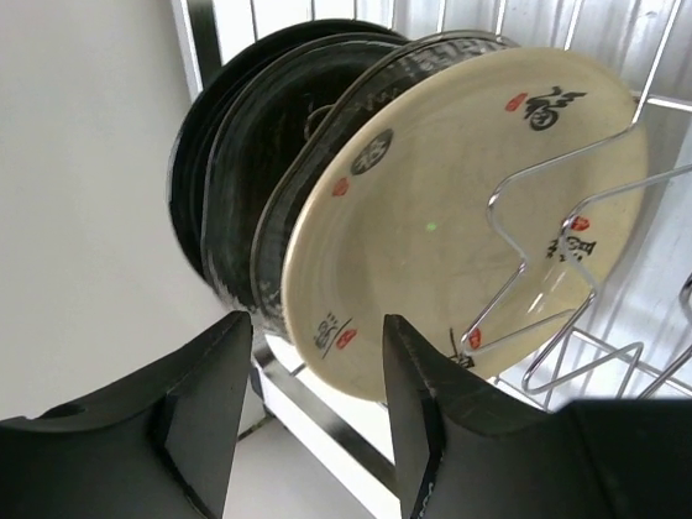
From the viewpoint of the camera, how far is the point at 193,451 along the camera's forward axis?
3.61 inches

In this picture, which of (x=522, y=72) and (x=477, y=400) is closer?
(x=477, y=400)

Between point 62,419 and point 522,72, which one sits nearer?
point 62,419

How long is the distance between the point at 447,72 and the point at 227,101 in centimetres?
8.8

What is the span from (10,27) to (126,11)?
95 mm

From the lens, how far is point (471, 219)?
183 millimetres

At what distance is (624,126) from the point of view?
7.05 inches

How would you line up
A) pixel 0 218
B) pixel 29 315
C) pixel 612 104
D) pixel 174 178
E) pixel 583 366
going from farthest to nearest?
pixel 29 315 > pixel 0 218 > pixel 583 366 > pixel 174 178 > pixel 612 104

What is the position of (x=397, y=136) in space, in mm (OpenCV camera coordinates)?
(15, -37, 147)

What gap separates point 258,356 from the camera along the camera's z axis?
64.1 cm

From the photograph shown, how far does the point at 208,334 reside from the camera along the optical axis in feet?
0.396

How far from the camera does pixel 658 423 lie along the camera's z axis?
33mm

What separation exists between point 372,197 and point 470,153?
3.7cm

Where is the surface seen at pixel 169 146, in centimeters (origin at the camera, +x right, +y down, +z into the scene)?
(-18.4, -11.8, 50.2)

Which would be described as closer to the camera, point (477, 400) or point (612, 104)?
point (477, 400)

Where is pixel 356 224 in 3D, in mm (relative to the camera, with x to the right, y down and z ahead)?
(3, -12, 163)

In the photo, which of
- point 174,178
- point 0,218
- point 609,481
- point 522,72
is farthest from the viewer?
point 0,218

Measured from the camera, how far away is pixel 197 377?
9.4 cm

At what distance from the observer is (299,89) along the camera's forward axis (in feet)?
0.598

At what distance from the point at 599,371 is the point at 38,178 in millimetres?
466

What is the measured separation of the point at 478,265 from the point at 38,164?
0.409m

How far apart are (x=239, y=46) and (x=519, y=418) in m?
0.385

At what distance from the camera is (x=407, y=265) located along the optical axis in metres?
0.184
